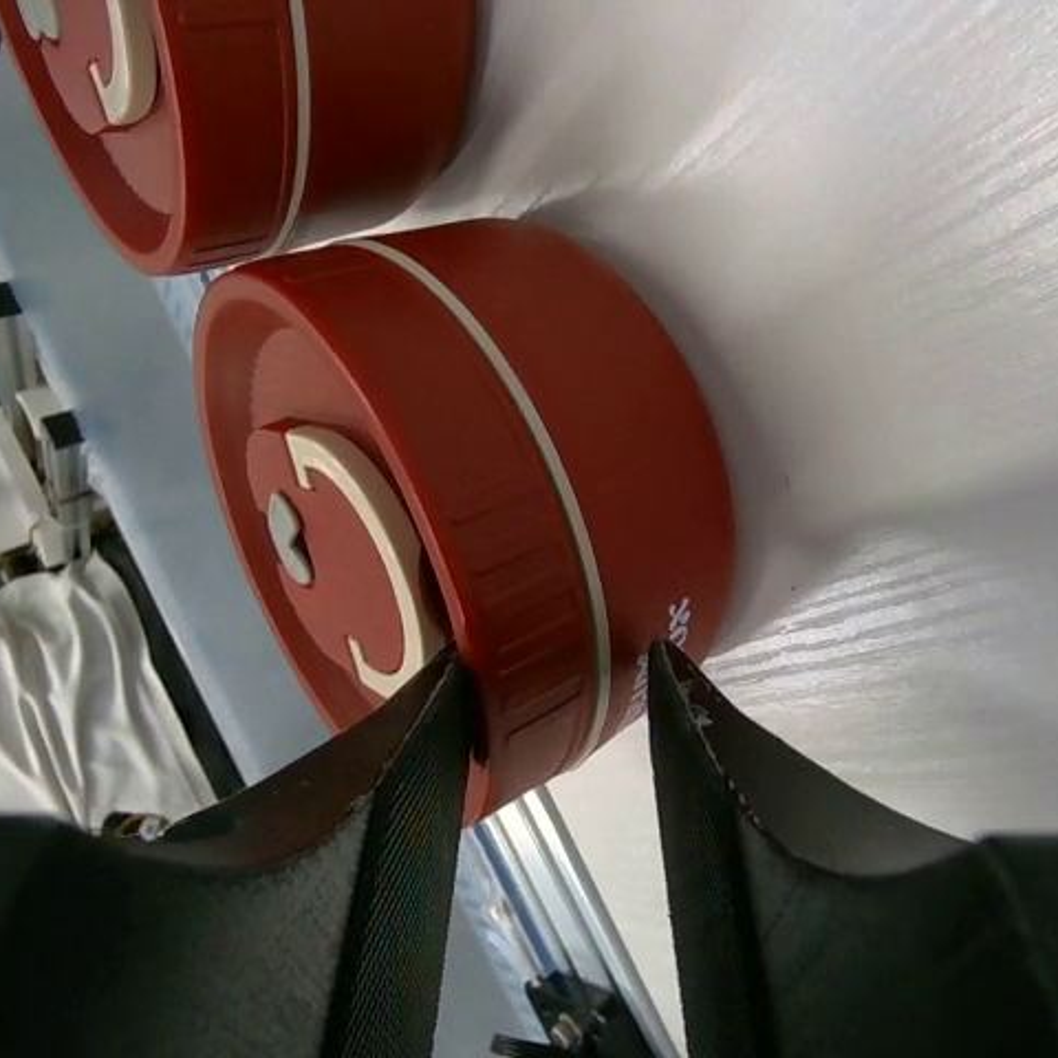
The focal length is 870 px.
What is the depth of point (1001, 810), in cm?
14.4
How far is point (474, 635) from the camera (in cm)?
12.6
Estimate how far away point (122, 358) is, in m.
0.51
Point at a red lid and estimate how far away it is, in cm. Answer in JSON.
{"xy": [415, 494], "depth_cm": 12.3}
